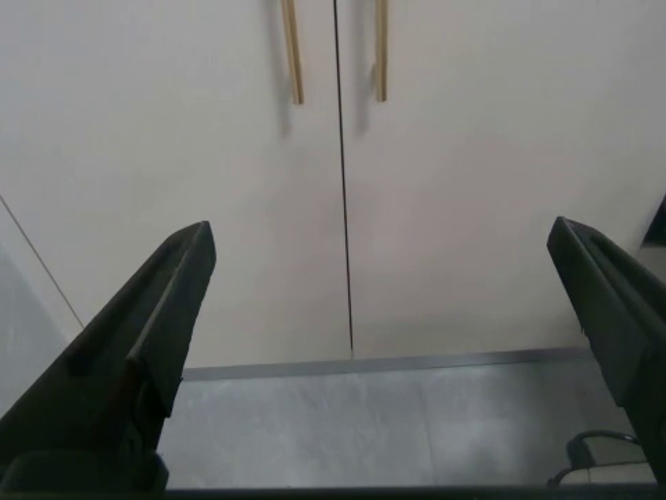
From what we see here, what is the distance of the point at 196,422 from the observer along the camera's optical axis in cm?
80.6

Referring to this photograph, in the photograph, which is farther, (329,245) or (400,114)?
(329,245)

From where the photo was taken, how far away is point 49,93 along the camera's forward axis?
44.3 centimetres

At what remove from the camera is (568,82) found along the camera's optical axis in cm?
45.8

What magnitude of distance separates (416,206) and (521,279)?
0.708 feet

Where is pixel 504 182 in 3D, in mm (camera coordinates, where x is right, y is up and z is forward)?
(205, 81, 537)

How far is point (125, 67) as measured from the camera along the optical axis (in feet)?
1.411

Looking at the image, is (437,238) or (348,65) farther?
(437,238)

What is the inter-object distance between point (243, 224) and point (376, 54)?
0.837ft

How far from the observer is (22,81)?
1.425 feet

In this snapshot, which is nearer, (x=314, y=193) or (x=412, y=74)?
(x=412, y=74)

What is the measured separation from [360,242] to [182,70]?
28.5 centimetres

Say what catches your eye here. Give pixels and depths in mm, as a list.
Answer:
- gold-handled cabinet doors (491, 167): 522 mm

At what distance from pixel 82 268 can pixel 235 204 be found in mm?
226

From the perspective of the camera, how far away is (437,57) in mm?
437

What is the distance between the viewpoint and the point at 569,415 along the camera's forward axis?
777 mm

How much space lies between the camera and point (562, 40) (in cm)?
43.0

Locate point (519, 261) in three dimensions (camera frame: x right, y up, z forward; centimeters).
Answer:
(26.0, -1.6, 62.2)
